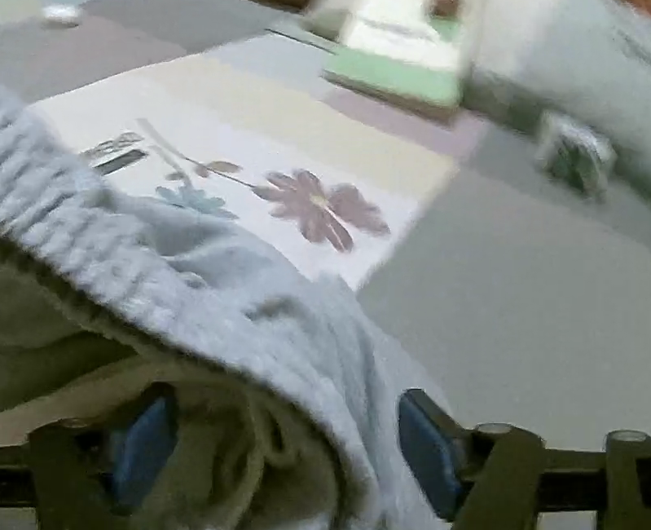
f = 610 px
**Question:** need distance the point at x=646, y=51 to the point at x=44, y=77
(A) 129.5 cm
(B) 74.4 cm
**Answer:** B

**Question:** need distance the point at x=536, y=202 to the point at x=476, y=349
(A) 26.9 cm
(B) 17.1 cm
**Answer:** A

**Question:** need distance the point at x=497, y=86 to the point at x=402, y=325
(A) 159.2 cm
(B) 47.7 cm
(C) 87.2 cm
**Answer:** B

**Question:** Camera distance of the point at x=646, y=51?
(A) 70.3 cm
(B) 7.1 cm
(C) 32.7 cm
(D) 15.2 cm
**Answer:** A

